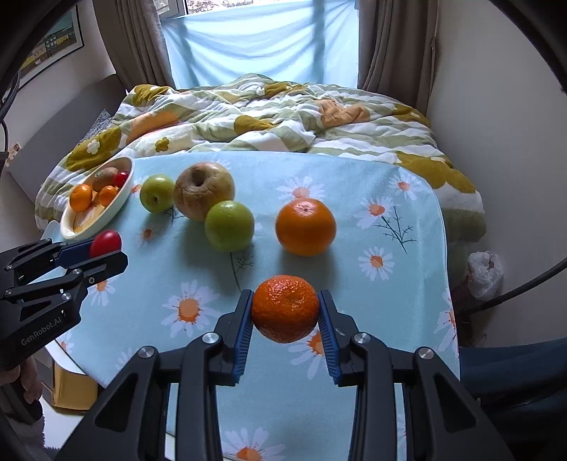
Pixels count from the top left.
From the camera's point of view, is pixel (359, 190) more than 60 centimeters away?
No.
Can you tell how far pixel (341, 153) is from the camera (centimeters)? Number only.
59.3
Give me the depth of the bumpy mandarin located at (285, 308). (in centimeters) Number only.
9.8
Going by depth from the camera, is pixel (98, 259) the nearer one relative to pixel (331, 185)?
Yes.
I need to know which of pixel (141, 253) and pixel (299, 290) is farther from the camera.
pixel (141, 253)
